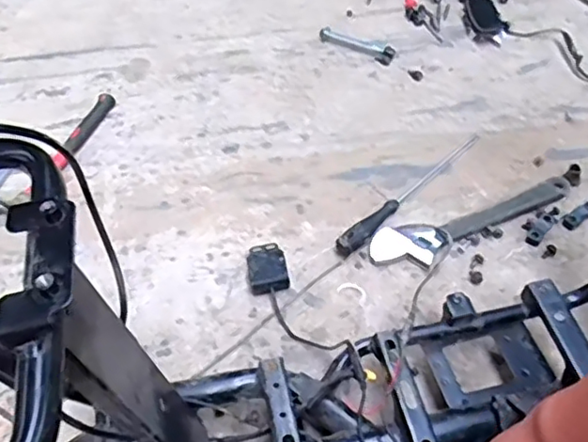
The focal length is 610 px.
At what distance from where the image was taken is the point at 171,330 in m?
0.739

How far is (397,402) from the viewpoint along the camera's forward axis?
1.913ft

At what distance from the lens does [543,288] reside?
648mm

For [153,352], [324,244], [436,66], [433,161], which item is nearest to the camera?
[153,352]

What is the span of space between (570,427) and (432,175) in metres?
0.524

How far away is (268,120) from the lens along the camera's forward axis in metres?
0.989

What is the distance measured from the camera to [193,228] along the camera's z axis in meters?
0.849

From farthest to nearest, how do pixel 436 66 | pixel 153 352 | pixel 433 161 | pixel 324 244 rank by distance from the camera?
pixel 436 66 > pixel 433 161 > pixel 324 244 > pixel 153 352

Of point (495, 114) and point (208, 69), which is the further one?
point (208, 69)

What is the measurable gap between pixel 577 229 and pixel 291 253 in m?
0.372

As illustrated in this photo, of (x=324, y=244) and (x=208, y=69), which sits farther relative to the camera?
(x=208, y=69)

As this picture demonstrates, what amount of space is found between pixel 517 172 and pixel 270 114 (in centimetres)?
39.6

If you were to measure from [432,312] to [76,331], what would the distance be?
504 millimetres

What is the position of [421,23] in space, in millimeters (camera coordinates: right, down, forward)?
(233, -360, 1109)

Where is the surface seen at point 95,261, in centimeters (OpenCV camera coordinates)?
(-27.0, 5.6, 82.4)

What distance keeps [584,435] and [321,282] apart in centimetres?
41.0

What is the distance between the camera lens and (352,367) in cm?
60.7

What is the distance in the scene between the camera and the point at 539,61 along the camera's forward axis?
1013 mm

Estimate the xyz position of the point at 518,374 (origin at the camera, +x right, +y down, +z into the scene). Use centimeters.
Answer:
(23.6, 16.1, 63.7)

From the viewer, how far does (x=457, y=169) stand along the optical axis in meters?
0.882

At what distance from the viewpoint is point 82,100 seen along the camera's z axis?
3.507 ft

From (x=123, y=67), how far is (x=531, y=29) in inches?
29.06

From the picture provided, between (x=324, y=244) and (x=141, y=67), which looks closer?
(x=324, y=244)
